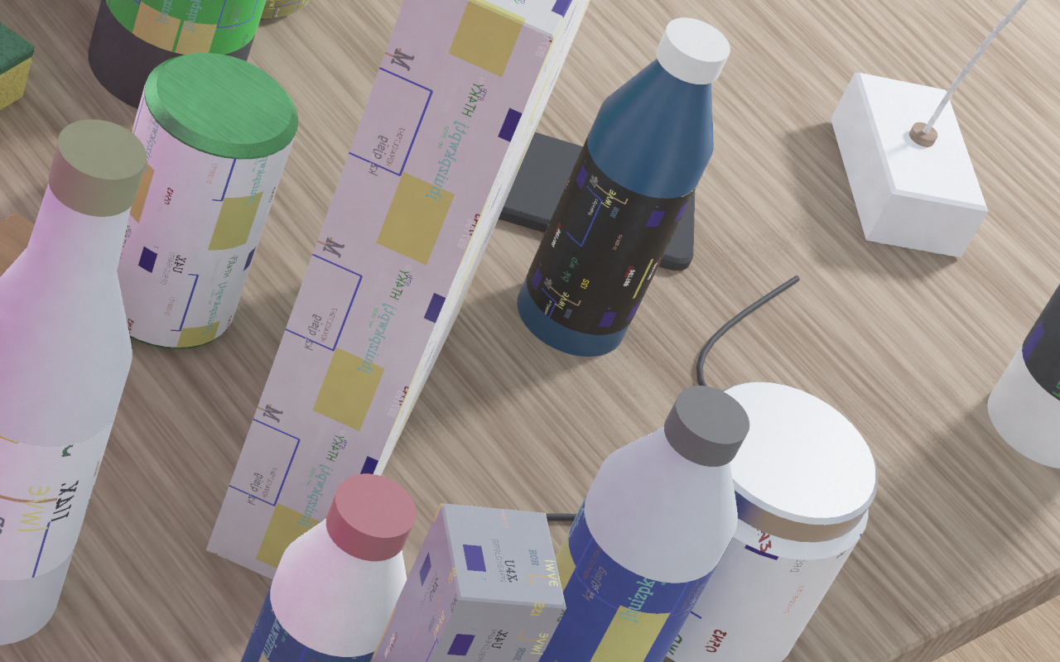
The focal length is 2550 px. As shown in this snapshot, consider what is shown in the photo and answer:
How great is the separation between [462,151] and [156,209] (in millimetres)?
224

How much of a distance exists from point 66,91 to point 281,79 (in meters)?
0.115

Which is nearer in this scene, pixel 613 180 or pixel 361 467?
pixel 361 467

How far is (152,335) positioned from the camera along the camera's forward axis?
111.8 centimetres

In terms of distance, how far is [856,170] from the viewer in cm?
137.7

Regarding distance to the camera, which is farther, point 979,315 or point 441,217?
point 979,315

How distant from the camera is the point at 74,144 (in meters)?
0.852

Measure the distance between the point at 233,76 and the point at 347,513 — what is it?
258mm

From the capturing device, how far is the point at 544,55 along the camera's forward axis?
2.831 ft

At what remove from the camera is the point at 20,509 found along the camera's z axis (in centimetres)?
93.1

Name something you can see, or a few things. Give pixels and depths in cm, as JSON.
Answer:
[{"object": "bottle", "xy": [625, 196], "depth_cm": 114.8}]

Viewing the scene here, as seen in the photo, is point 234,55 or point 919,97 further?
point 919,97

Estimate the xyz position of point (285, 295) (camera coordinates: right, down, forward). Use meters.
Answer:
(-0.113, -0.016, 1.179)

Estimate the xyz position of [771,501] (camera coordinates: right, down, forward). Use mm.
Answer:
(97, 68, 1027)

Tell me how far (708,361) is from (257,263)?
0.225 m

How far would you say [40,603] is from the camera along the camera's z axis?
98.0 centimetres

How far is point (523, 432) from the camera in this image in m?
1.165

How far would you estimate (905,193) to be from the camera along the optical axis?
1.331m
